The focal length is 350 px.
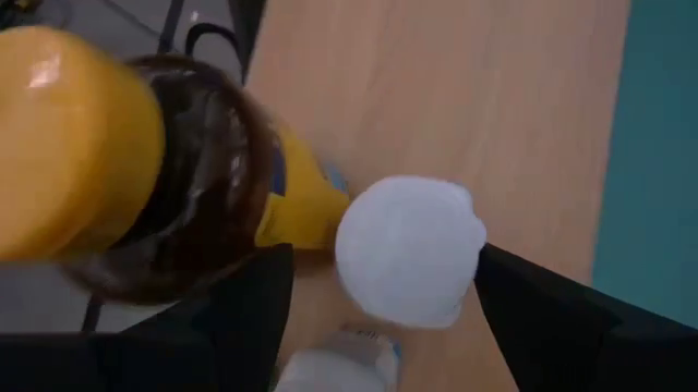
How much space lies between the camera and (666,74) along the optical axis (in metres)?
0.168

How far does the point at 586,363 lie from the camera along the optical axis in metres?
0.062

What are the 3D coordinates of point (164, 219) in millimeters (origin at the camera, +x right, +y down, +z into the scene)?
(-44, 5, 82)

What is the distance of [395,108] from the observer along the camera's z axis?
0.196 m

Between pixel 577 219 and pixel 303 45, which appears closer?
pixel 577 219

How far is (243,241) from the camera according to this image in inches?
3.72

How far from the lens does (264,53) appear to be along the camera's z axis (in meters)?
0.223

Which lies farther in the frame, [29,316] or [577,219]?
[29,316]

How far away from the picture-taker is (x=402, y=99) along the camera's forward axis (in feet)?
0.642

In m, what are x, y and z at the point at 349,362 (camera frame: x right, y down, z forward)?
(-0.001, 0.053, 0.115)

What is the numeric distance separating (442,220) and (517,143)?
10.6cm

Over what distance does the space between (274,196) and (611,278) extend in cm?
16.0

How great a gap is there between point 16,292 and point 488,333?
1.823 m

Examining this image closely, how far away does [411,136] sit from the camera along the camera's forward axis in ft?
0.629

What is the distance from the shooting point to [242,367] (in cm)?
7.1

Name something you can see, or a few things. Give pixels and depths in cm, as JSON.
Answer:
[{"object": "yellow cap", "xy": [130, 163], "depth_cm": 6.8}, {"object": "white-capped bottle", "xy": [409, 250], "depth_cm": 9.7}]

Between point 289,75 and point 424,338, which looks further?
point 289,75

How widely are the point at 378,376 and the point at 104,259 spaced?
8.8cm
